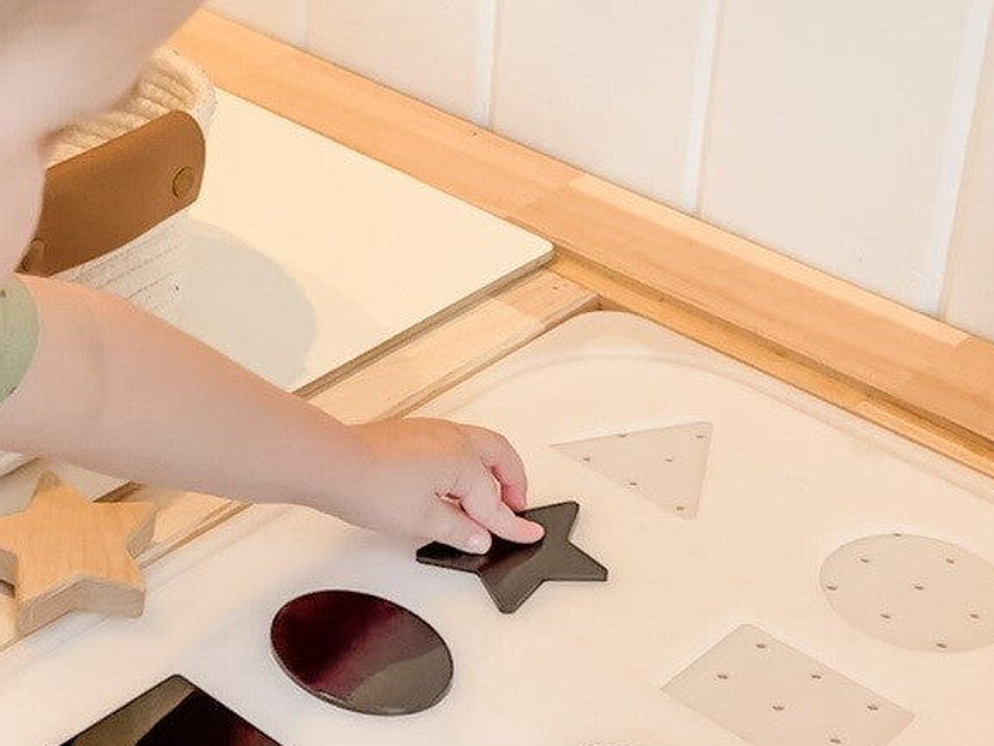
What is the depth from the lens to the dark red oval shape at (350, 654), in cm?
65.4
